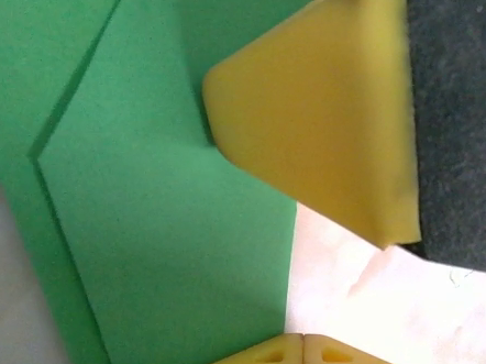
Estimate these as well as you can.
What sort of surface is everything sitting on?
Things seem to be on a pale, whitish surface.

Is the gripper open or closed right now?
The gripper looks closed, with its tips touching.

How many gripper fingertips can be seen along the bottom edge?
Two

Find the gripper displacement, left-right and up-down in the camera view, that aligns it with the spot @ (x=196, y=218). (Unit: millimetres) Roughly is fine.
left by 19; up by 35

